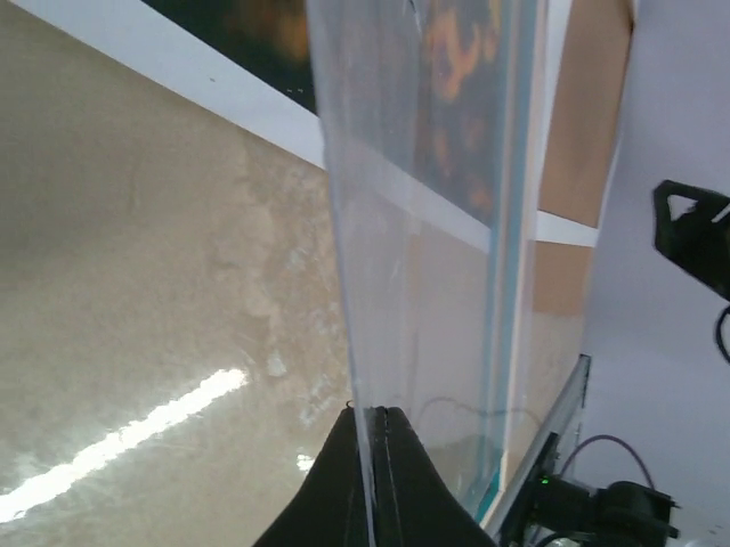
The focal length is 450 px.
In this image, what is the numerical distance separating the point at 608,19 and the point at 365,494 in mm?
574

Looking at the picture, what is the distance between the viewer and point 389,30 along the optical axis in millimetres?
182

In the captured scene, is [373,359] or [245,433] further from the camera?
[373,359]

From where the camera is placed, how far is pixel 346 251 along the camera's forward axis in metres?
0.183

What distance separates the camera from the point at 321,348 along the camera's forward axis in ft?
0.597

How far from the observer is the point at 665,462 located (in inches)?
30.84

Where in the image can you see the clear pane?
(434, 342)

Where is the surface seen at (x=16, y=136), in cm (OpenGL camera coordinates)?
(-7.2, 2.8, -9.0)

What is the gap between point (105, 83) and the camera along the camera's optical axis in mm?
102

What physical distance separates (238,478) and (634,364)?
0.794 metres

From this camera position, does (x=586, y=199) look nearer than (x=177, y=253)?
No

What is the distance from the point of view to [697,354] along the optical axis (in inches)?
27.51

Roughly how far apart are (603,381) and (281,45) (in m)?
0.850

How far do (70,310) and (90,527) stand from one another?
60mm

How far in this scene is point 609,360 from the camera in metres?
0.784

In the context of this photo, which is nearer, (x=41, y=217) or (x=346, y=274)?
(x=41, y=217)

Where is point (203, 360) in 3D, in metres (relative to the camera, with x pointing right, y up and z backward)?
(-0.050, -0.026, -0.137)

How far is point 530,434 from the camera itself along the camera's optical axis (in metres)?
0.528
